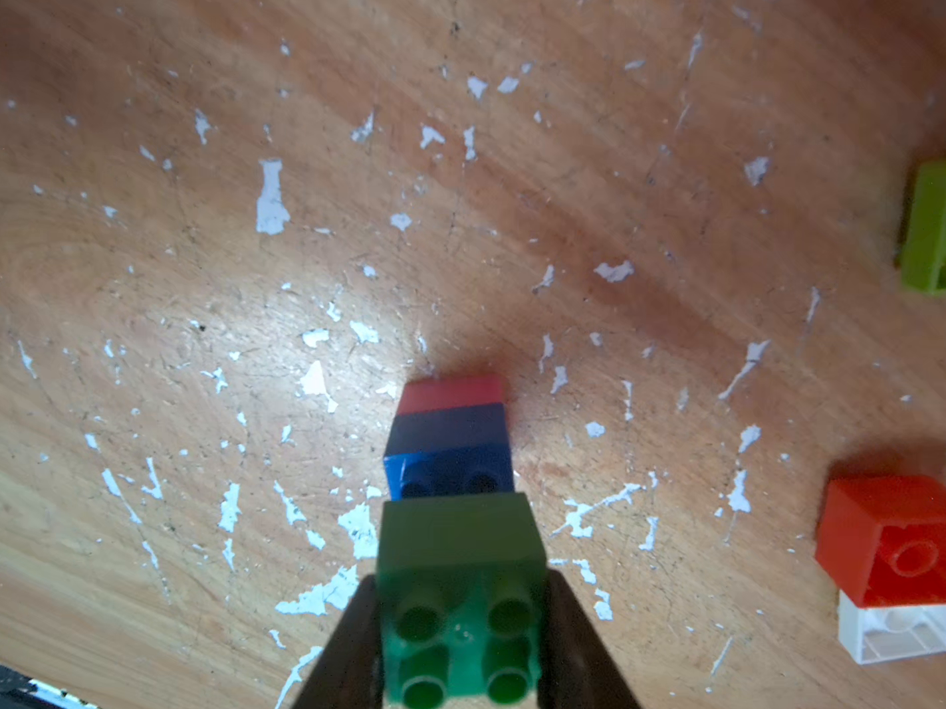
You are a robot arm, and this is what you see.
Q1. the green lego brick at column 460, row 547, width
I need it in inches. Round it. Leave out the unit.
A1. 1

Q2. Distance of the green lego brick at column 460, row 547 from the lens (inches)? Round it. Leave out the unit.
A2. 3

